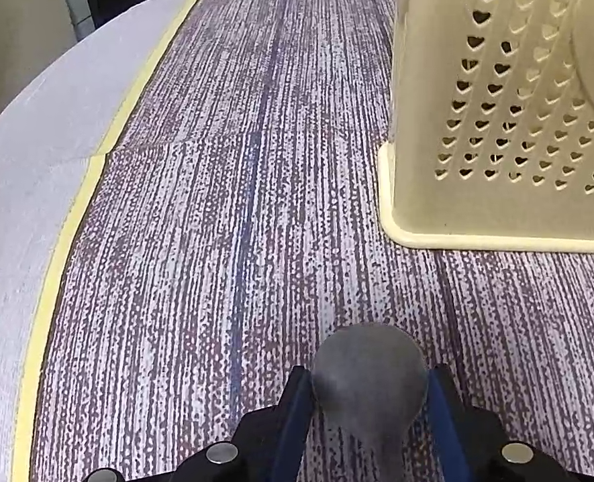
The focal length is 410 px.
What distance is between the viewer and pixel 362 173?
180 mm

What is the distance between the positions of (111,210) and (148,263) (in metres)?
0.043

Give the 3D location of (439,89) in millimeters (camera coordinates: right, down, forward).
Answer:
(36, -41, 99)

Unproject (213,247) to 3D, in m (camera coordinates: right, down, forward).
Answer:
(-0.034, 0.002, 0.164)

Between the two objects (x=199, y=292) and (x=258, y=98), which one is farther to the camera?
(x=258, y=98)

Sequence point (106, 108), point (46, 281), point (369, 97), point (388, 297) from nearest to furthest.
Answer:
1. point (388, 297)
2. point (46, 281)
3. point (369, 97)
4. point (106, 108)

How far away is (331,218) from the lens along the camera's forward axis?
0.167 m

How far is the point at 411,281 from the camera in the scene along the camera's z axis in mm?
146

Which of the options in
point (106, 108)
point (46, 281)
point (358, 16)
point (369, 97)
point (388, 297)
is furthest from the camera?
point (358, 16)

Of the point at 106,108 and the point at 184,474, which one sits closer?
the point at 184,474

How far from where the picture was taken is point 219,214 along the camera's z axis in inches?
6.84

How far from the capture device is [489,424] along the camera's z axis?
8.0 cm

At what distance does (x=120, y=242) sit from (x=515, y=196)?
0.160 metres

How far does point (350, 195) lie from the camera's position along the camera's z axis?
173 mm

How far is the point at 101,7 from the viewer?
707 mm

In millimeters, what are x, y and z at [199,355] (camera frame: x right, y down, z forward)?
(-35, 39, 138)

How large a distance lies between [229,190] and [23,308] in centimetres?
11.2

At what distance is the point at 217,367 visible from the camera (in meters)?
0.134

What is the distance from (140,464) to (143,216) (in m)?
0.105

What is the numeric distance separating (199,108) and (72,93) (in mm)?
124

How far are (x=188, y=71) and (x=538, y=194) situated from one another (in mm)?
224

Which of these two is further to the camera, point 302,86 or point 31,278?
point 302,86

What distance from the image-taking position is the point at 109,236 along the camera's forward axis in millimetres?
174
